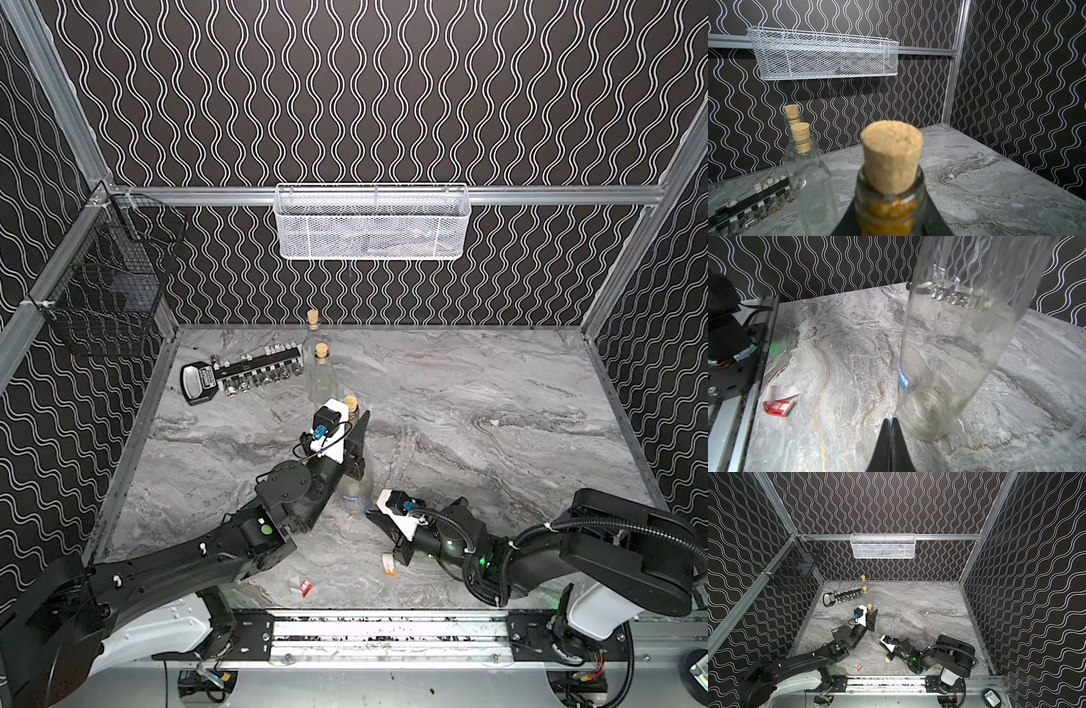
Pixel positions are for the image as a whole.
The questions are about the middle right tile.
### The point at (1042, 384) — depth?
0.219m, roughly.

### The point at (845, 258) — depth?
0.503m, roughly.

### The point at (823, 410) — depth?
0.183m, roughly.

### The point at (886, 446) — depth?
0.069m, roughly.

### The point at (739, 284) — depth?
0.406m, roughly.

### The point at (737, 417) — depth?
0.175m, roughly.

